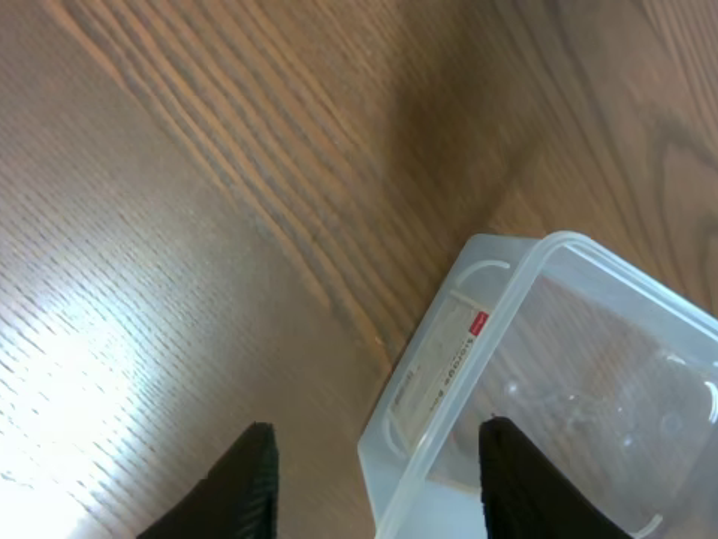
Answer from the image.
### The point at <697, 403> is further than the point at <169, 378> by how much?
Estimated 9.0 cm.

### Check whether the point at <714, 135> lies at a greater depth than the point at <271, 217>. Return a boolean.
True

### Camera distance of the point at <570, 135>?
That's 31.0 cm.

